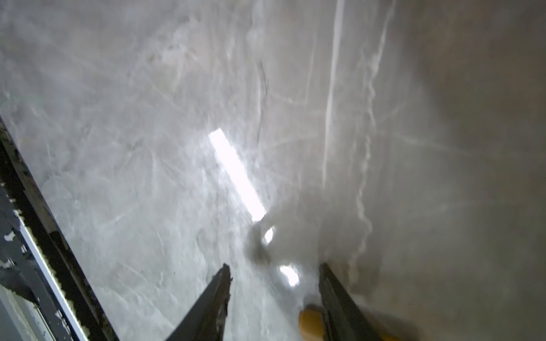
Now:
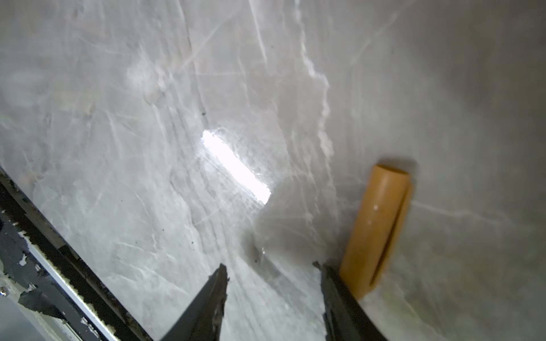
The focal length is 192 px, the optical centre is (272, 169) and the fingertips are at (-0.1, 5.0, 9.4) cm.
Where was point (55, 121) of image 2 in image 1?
[94, 135]
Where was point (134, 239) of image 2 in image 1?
[141, 268]
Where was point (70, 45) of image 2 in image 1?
[136, 80]
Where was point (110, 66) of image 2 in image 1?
[170, 118]
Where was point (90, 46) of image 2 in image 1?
[156, 91]
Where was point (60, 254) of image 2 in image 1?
[51, 242]
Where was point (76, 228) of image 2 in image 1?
[81, 233]
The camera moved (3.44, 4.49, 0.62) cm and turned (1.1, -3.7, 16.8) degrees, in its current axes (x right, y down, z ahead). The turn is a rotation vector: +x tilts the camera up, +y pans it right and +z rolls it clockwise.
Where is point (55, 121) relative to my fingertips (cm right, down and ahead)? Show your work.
Same point in image 1: (94, 135)
Lens distortion: small
Corrected for the turn = (94, 135) rotated by (-1.1, 3.7, -16.8) degrees = (114, 189)
Shift in y = 189 - 121 = 68 px
Pixels from centre = 189 - 169 = 20 px
Depth = (focal length * move down - pixels from centre * move ahead) / shift = (192 * 4.49 - 20 * 0.62) / 68 = (862.08 - 12.4) / 68 = 849.68 / 68 = 12.5 cm
Right of the camera: about -14.2 cm
Down from the camera: about -2.9 cm
Offset = (right, down, depth) - fingertips = (-14.2, -2.9, 12.5) - (-0.1, 5.0, 9.4) = (-14.1, -7.9, 3.1) cm
Between the fingers? no
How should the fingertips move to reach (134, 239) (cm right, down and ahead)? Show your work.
Same point in image 1: (141, 268)
Lens distortion: small
Corrected for the turn = (141, 268) rotated by (-1.1, 3.7, -16.8) degrees = (190, 300)
Shift in y = 300 - 239 = 61 px
Pixels from centre = 300 - 169 = 131 px
Depth = (focal length * move down - pixels from centre * move ahead) / shift = (192 * 4.49 - 131 * 0.62) / 61 = (862.08 - 81.22) / 61 = 780.86 / 61 = 12.8 cm
Right of the camera: about -9.2 cm
Down from the camera: about 4.4 cm
Offset = (right, down, depth) - fingertips = (-9.2, 4.4, 12.8) - (-0.1, 5.0, 9.4) = (-9.1, -0.6, 3.4) cm
Between the fingers? no
